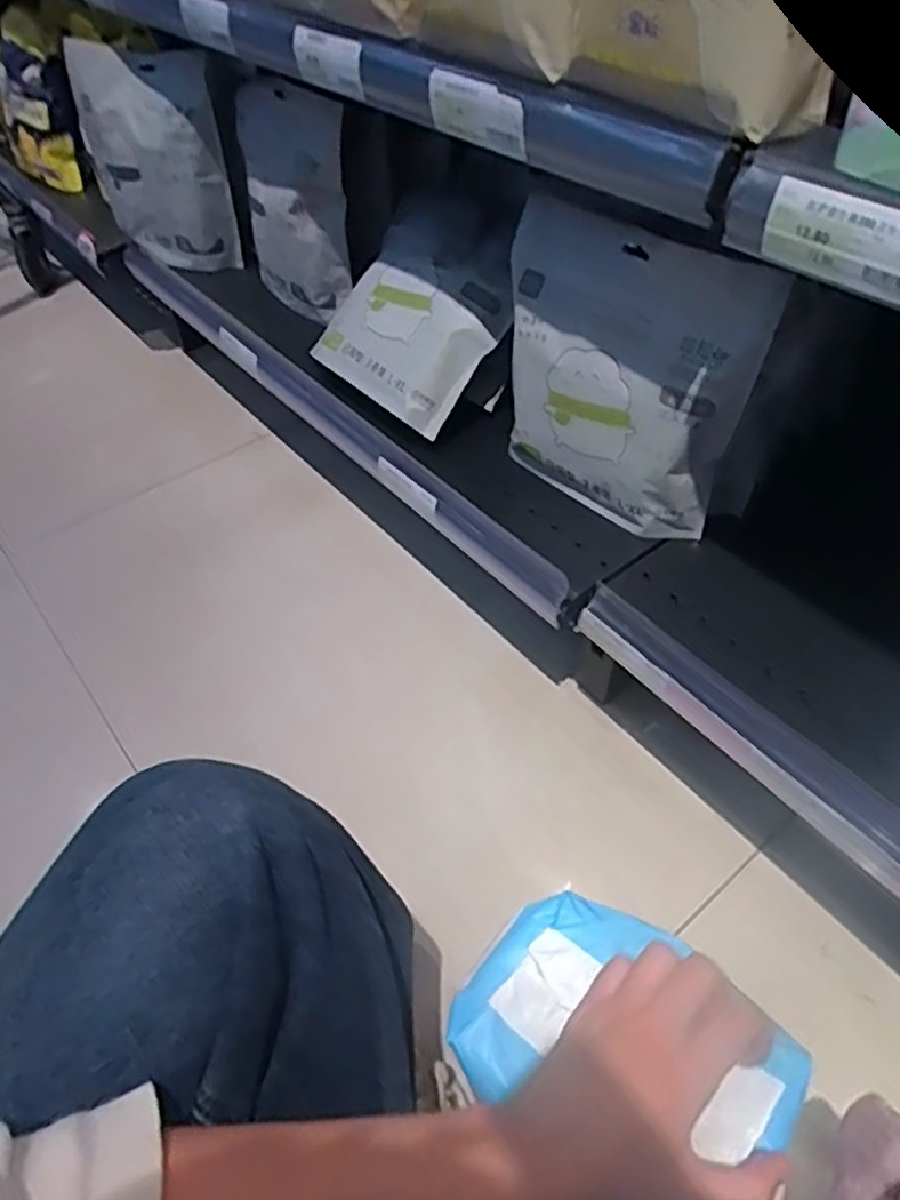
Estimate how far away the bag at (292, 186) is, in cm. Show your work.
Opposite edges: (286, 82), (300, 315)
Real size ≈ 25.8 cm
Size in the image = √((300 - 286)² + (315 - 82)²) = 233 px
Focal length ≈ 760 px
Depth = focal length · real size / size in the image = 760 · 25.8 / 233 = 84.2 cm
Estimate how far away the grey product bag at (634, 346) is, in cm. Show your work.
Opposite edges: (680, 243), (591, 510)
Real size ≈ 22.5 cm
Size in the image = √((680 - 591)² + (510 - 243)²) = 281 px
Depth = focal length · real size / size in the image = 760 · 22.5 / 281 = 60.9 cm
